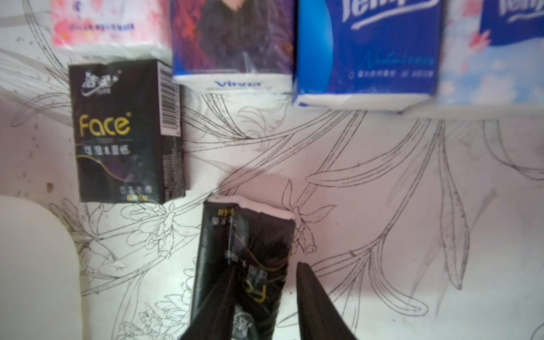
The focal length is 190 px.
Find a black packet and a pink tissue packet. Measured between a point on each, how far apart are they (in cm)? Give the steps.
Black packet: pixel (125, 95), depth ~ 8.5 cm
Pink tissue packet: pixel (108, 30), depth ~ 7.9 cm
Offset across the image ~ 2.3 cm
Depth offset = 8.5 - 7.9 = 0.6 cm
Total distance = sqrt(offset across the image**2 + depth offset**2) = sqrt(2.3**2 + 0.6**2) = 2.4 cm
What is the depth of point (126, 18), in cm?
7.8
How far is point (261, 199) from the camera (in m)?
0.107
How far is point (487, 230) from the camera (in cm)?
9.7
